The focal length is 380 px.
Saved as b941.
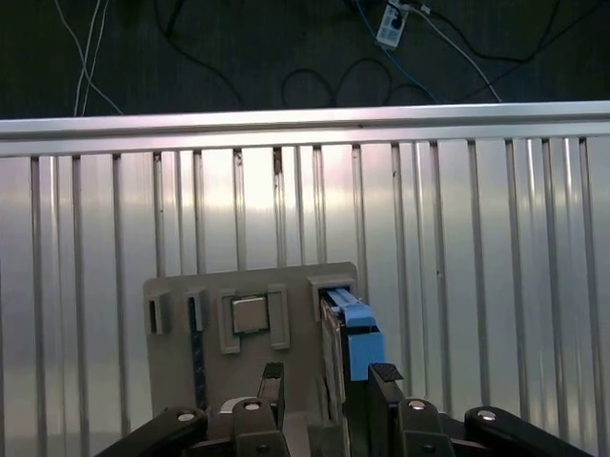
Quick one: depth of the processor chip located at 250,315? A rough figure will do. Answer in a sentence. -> It's 36 cm away.
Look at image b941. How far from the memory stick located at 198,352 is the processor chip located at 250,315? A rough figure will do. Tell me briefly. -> Estimated: 6 cm.
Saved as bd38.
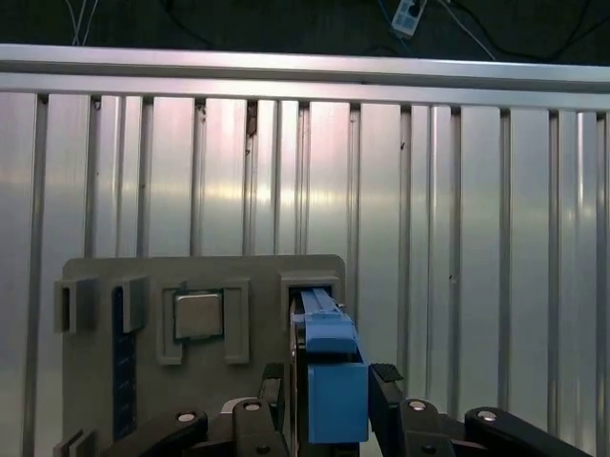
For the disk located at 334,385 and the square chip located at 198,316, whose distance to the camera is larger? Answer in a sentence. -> I think the square chip.
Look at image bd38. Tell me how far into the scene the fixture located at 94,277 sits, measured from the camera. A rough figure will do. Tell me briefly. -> Roughly 27 cm.
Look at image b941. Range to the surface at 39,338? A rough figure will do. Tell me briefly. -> Maybe 36 cm.
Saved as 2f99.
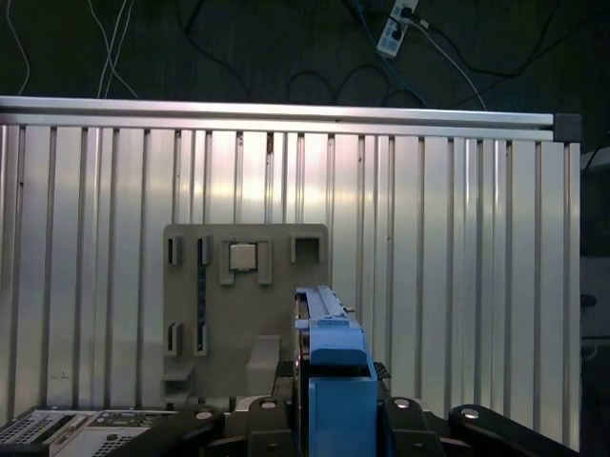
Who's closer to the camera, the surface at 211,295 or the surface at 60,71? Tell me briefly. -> The surface at 211,295, it seems.
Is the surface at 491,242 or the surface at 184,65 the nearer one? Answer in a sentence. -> It looks like the surface at 491,242 is nearer.
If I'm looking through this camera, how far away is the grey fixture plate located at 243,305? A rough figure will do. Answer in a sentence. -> It's 48 cm away.
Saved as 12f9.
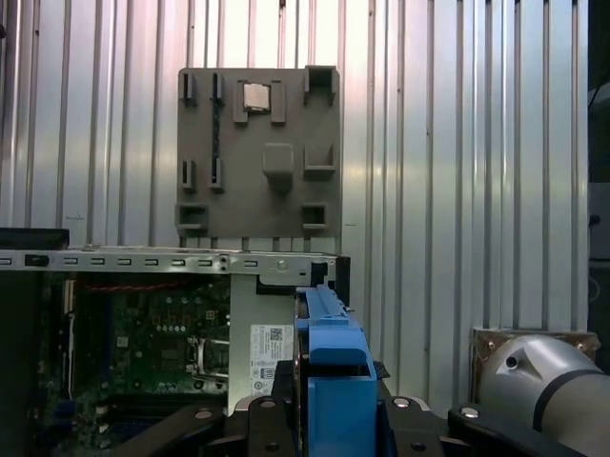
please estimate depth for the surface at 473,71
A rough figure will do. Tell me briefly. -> Somewhere near 50 cm.
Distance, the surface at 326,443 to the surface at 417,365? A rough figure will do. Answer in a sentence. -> That's roughly 42 cm.
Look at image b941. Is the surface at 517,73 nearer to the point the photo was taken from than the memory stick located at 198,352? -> no
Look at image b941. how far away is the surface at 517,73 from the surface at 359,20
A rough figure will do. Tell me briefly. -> Estimated: 56 cm.
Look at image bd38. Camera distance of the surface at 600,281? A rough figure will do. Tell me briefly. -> About 30 cm.
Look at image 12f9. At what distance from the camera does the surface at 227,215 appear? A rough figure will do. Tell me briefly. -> About 48 cm from the camera.
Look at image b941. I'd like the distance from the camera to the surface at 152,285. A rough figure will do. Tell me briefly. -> Roughly 36 cm.
